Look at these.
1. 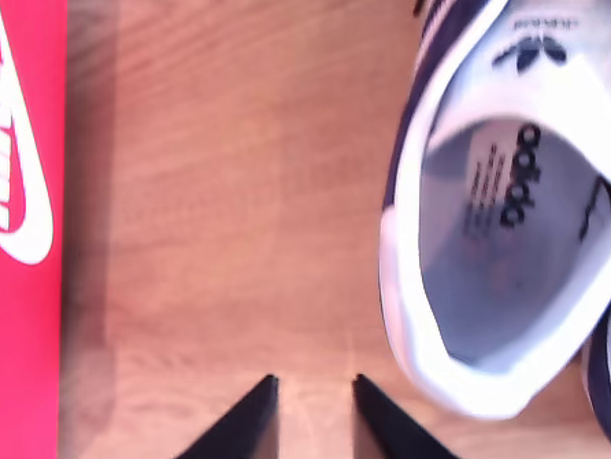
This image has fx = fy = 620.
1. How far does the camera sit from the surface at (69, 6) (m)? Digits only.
0.312
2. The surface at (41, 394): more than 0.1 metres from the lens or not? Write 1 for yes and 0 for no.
1
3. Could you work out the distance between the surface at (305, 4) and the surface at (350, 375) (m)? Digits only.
0.165
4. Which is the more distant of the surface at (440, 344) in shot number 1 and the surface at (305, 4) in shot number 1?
surface at (305, 4) in shot number 1
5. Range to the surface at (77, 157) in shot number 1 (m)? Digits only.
0.309
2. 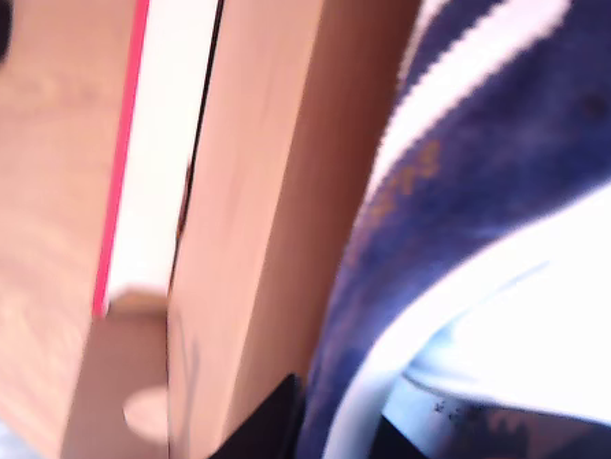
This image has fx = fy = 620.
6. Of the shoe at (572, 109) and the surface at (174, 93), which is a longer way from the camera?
surface at (174, 93)
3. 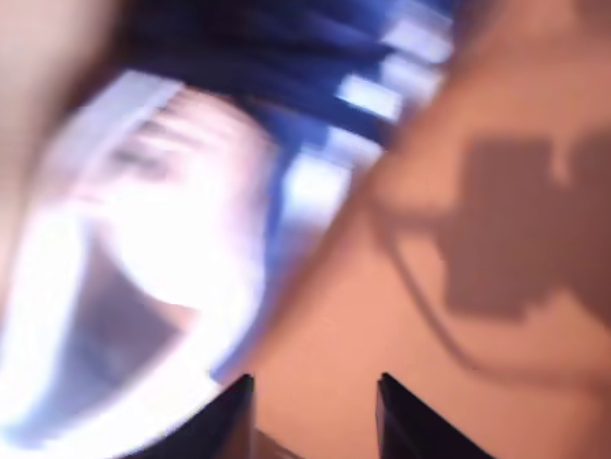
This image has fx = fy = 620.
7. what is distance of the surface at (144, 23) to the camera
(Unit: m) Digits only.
0.240
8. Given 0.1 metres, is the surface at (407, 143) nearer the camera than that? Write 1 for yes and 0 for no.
0
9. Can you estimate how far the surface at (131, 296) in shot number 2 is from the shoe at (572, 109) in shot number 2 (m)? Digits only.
0.317
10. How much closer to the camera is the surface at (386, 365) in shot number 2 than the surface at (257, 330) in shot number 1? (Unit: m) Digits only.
0.207
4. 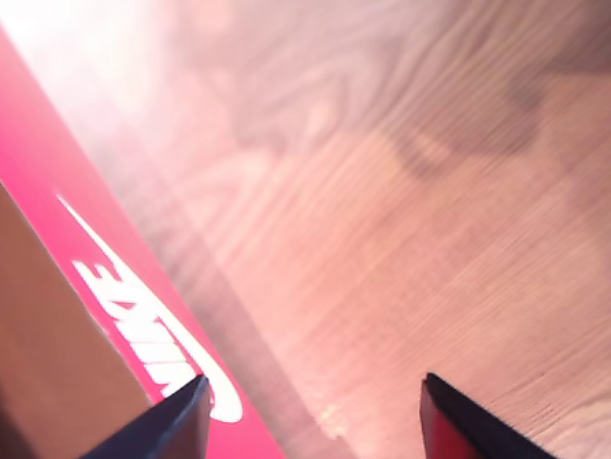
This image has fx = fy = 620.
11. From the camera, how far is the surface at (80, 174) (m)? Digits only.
0.279
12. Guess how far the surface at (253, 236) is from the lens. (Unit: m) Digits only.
0.293
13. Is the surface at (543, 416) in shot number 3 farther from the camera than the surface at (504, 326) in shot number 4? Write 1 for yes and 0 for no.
0
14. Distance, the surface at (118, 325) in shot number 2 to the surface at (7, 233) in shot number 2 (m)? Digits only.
0.256
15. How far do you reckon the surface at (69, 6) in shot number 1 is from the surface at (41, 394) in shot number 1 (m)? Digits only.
0.186
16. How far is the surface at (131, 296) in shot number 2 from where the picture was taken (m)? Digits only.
0.349
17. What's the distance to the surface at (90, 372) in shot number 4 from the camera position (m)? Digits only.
0.299
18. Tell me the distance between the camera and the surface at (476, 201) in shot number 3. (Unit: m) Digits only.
0.238
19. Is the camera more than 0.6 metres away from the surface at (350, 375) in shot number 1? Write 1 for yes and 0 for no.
0
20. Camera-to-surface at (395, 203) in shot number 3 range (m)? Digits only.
0.246
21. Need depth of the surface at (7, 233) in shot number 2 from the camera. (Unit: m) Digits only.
0.526
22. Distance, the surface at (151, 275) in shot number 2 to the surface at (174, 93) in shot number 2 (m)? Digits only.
0.100
